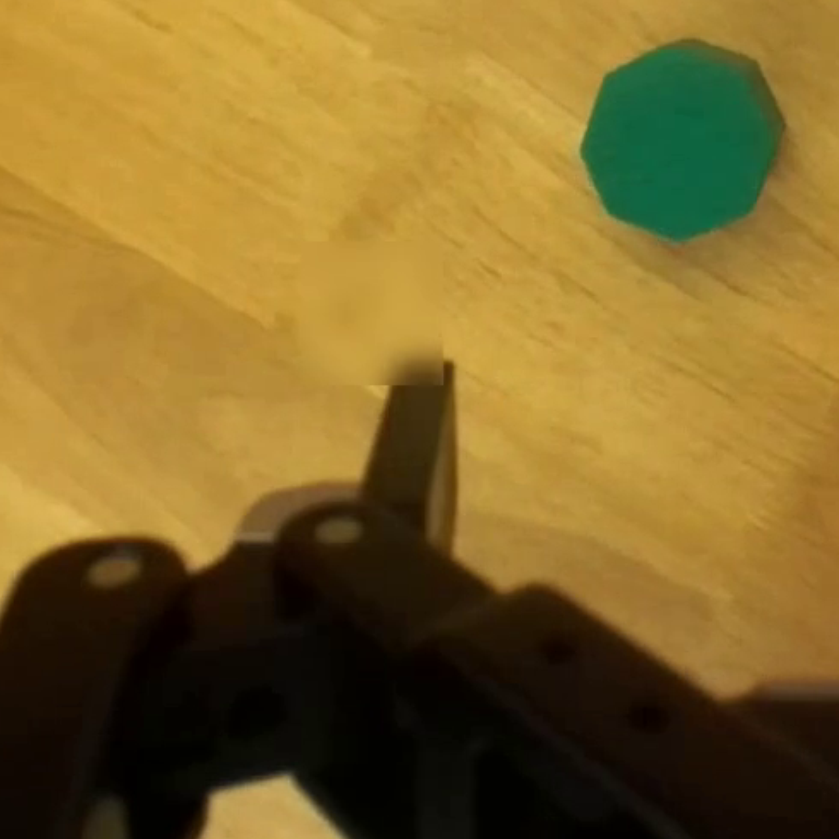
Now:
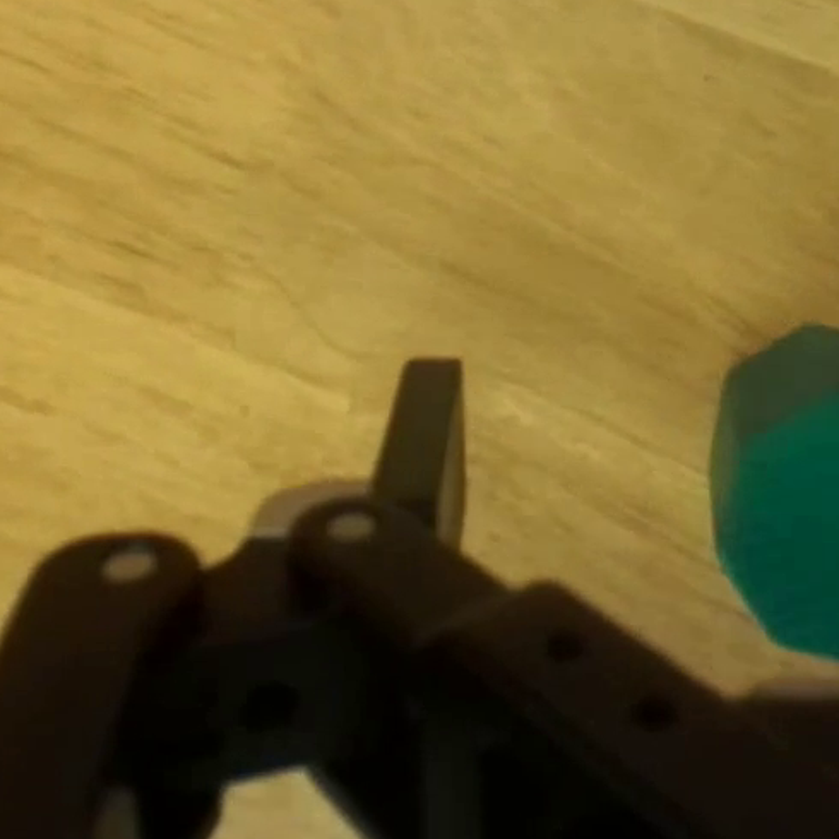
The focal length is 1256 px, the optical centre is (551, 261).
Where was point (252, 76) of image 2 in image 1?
out of view
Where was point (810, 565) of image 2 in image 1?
[634, 159]
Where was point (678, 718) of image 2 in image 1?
on the gripper
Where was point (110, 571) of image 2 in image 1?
on the gripper
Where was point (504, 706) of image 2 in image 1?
on the gripper
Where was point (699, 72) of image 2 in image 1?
out of view
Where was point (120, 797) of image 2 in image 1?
on the gripper
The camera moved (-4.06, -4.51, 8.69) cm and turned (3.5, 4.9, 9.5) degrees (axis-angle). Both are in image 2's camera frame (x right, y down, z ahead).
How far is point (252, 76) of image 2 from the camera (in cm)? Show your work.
Same point in image 1: out of view, so can't triangulate
Depth by eye ≈ 20.0 cm
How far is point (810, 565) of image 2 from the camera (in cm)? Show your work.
Same point in image 1: (634, 159)
Lens distortion: small
Corrected for the turn = (634, 159) rotated by (-3.5, -4.9, -9.5) degrees = (515, 232)
Parallax in y = 232 − 565 = -333 px
Pixels from centre = 232 − 261 = -29 px
Depth = (focal length × move down − pixels from centre × move ahead) ÷ parallax = (1256 × (-4.51) − (-29) × 8.69) ÷ (-333) = (-5664.56 − (-252.01)) ÷ (-333) = -5412.55 ÷ (-333) = 16.3 cm
